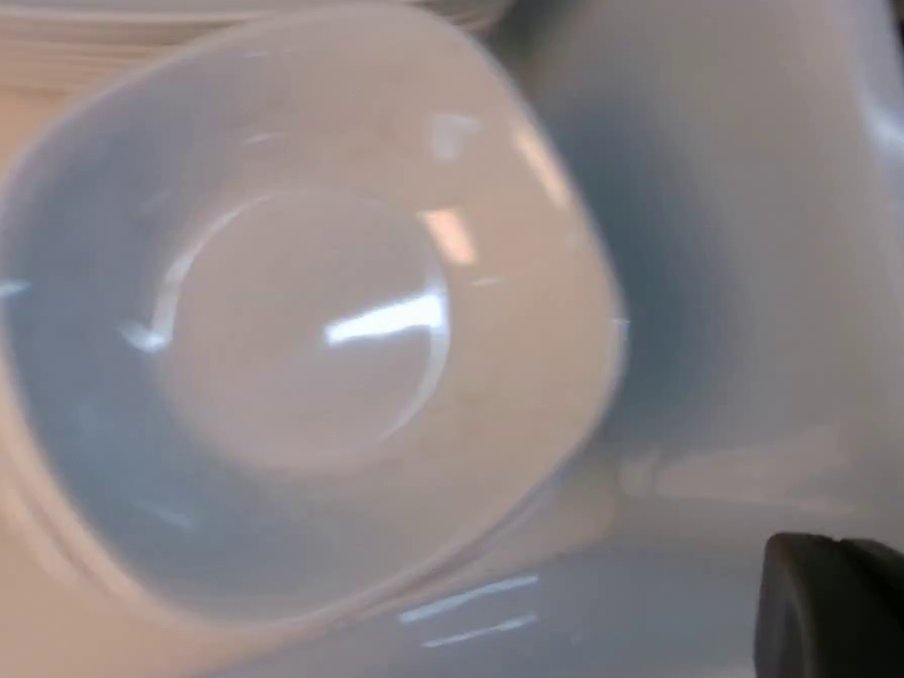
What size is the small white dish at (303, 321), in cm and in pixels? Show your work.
True span ~ 12.5 cm
Edges: (12, 465), (564, 177)
Span in pixels = sqrt((564 - 12)**2 + (465 - 177)**2) = 623 px
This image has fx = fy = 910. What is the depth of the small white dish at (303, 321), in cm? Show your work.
Depth = focal length * true span / span in pixels = 910 * 12.5 / 623 = 18.3 cm
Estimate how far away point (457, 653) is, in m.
0.31
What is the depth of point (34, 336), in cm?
16.8
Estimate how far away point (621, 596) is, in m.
0.33
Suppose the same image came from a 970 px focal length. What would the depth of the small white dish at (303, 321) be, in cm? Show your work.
Depth = focal length * true span / span in pixels = 970 * 12.5 / 623 = 19.5 cm
